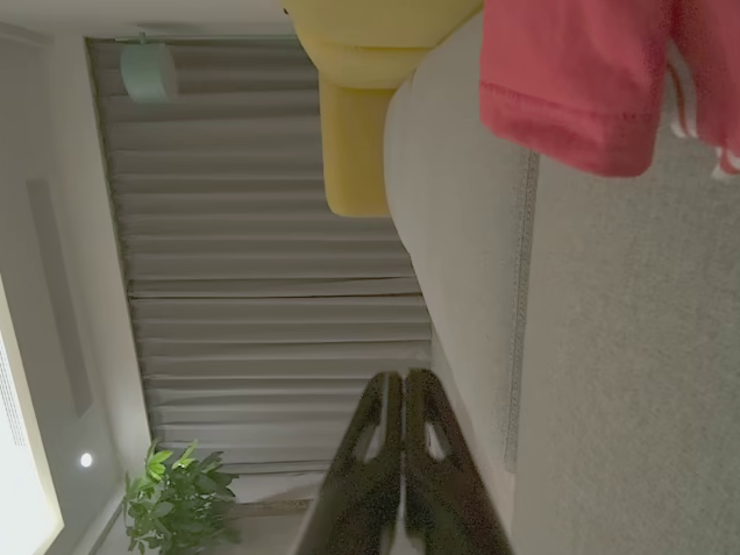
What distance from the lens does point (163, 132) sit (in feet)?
11.93

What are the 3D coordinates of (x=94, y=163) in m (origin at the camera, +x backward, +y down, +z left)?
(-3.610, -0.676, 1.649)

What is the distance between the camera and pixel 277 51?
3.53 m

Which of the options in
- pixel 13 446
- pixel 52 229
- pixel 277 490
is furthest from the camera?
pixel 277 490

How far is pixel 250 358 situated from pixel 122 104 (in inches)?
69.21

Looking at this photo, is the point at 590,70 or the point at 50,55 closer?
the point at 590,70

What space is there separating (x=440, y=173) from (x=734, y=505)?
0.75 meters

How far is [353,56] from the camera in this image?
164.5cm

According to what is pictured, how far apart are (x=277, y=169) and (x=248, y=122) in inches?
12.31

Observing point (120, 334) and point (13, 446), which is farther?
point (120, 334)

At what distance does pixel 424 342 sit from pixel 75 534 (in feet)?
8.51

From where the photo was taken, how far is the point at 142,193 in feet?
12.20

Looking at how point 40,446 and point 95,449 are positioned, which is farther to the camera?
point 95,449

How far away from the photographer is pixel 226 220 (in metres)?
3.76

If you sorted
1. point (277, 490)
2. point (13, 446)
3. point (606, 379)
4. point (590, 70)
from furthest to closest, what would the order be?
1. point (277, 490)
2. point (13, 446)
3. point (606, 379)
4. point (590, 70)

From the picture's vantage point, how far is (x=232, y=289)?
3.87 metres

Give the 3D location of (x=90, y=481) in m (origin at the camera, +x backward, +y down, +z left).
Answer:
(-3.792, 1.366, 1.878)

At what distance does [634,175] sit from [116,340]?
4132 millimetres

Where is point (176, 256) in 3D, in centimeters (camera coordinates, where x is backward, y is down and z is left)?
(-381.4, -12.7, 125.0)

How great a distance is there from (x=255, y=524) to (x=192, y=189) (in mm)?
2207

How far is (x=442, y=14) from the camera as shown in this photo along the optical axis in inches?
40.14

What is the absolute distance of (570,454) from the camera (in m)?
0.28

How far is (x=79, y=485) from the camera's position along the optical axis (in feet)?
12.07
